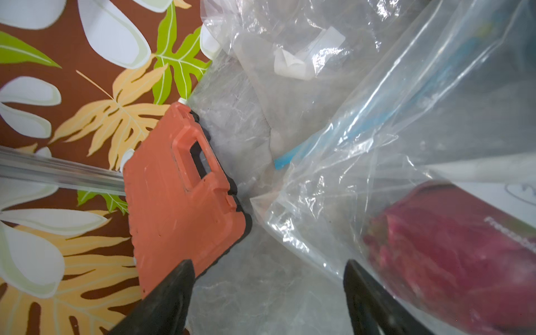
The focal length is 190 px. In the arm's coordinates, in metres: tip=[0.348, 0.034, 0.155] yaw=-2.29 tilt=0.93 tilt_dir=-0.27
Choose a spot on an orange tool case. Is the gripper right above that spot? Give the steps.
Orange tool case: pixel (187, 219)
Where the gripper would land: (331, 251)
Gap right in the image ≈ -0.178 m
Gap up in the image ≈ 0.037 m
Image right, in the arm's axes = (cos(yaw), sin(yaw)) = (cos(-2.29), sin(-2.29)) = (-0.659, -0.752)
Image up, in the arm's axes = (-sin(yaw), cos(yaw)) = (0.752, -0.659)
Move = gap right × image right + gap up × image up = -0.178 × (-0.659, -0.752) + 0.037 × (0.752, -0.659) = (0.145, 0.109) m
Goal = tip + move = (0.348, 0.034) + (0.145, 0.109) = (0.493, 0.143) m
Distance to move = √(0.145² + 0.109²) = 0.181 m
Lined up (within 0.02 m)? 0.181 ≥ 0.02, so no
